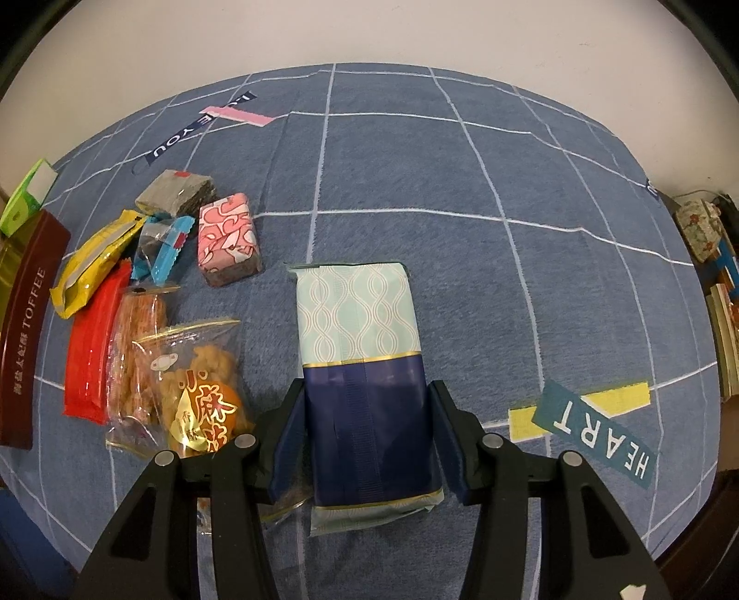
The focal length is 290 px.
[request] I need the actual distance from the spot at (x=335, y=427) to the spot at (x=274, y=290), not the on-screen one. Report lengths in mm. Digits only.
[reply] 79
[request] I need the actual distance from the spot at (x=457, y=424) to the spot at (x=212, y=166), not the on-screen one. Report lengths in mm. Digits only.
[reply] 242
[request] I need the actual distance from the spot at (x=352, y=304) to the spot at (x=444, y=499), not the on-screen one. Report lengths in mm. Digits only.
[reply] 100
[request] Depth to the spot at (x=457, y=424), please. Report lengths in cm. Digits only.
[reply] 8.4
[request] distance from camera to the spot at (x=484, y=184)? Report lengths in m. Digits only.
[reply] 0.181
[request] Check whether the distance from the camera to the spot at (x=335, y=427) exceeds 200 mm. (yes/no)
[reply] no
